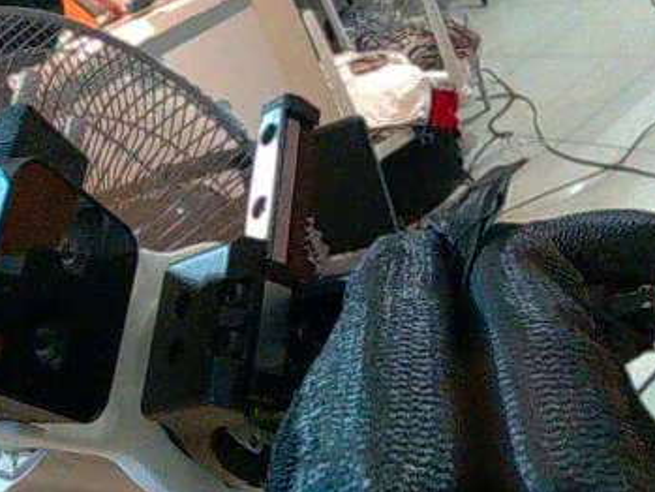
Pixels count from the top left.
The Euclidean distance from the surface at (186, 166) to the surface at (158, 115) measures 3.4 cm.
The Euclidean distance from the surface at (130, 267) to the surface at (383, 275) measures 10.6 cm.
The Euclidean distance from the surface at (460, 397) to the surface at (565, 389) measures 0.9 cm.
